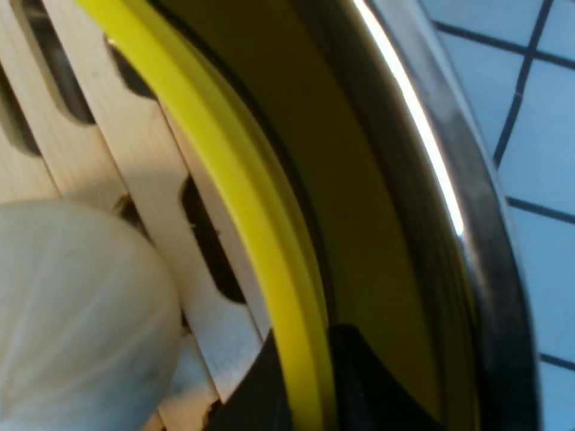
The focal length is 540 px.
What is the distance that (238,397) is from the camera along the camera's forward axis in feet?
0.278

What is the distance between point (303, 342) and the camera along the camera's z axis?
0.261 ft

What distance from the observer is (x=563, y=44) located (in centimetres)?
14.1

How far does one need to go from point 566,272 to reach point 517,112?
45mm

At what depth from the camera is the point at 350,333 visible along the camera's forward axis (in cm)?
11.0

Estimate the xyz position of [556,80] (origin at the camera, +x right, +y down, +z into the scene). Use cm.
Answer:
(7.0, -3.5, 14.1)

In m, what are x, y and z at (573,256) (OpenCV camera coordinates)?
(0.076, 0.011, 0.145)

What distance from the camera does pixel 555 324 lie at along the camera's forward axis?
0.485 feet

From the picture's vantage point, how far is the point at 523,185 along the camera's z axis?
0.475 ft

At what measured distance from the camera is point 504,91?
146 millimetres

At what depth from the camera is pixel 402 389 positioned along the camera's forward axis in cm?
8.7

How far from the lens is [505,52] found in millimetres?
145

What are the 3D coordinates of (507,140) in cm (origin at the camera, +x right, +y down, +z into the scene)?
(5.9, -2.0, 14.5)
